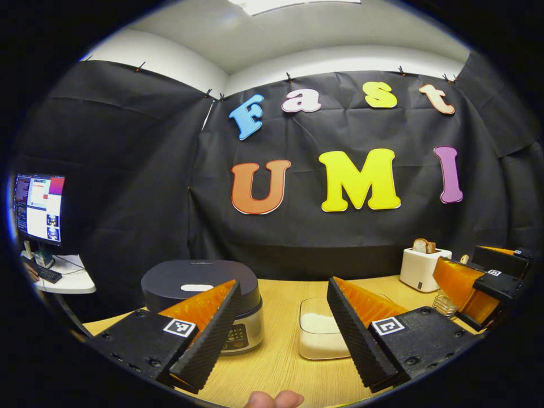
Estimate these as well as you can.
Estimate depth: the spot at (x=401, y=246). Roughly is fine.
Approximately 55 centimeters
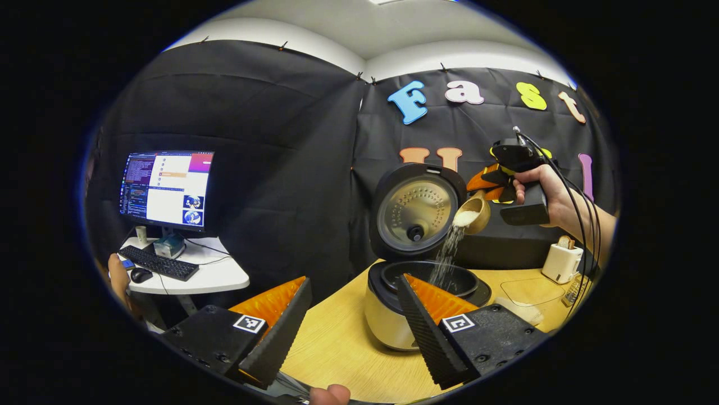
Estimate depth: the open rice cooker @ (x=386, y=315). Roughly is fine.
Approximately 21 centimeters
